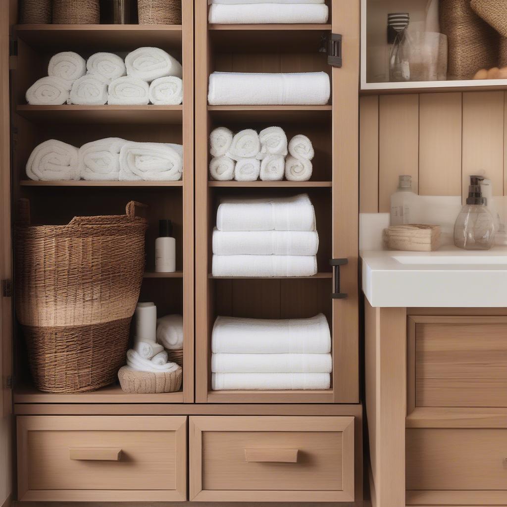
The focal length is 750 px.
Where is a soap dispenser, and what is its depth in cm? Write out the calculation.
Position in the image: (474, 220)
Opposite edges: (473, 249), (477, 176)
Apparent size = sqrt((477 - 473)^2 + (249 - 176)^2) = 73 px
Actual size ≈ 19.7 cm
Depth = focal length * actual size / apparent size = 750 * 19.7 / 73 = 202.4 cm
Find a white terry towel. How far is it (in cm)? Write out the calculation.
Position in the image: (269, 89)
Opposite edges: (209, 89), (329, 88)
Apparent size = sqrt((329 - 209)^2 + (89 - 88)^2) = 120 px
Actual size ≈ 29.7 cm
Depth = focal length * actual size / apparent size = 750 * 29.7 / 120 = 185.6 cm
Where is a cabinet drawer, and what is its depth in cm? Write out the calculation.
Position in the image: (102, 458)
Opposite edges: (19, 458), (186, 458)
Apparent size = 186 - 19 = 167 px
Actual size ≈ 41.2 cm
Depth = focal length * actual size / apparent size = 750 * 41.2 / 167 = 185.0 cm
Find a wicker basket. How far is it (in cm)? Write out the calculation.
Position in the image: (78, 297)
Opposite edges: (65, 391), (87, 218)
Apparent size = sqrt((87 - 65)^2 + (391 - 218)^2) = 174 px
Actual size ≈ 43.0 cm
Depth = focal length * actual size / apparent size = 750 * 43.0 / 174 = 185.3 cm
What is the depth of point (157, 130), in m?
2.105
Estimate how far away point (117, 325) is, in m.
1.883
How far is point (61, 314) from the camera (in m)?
1.822
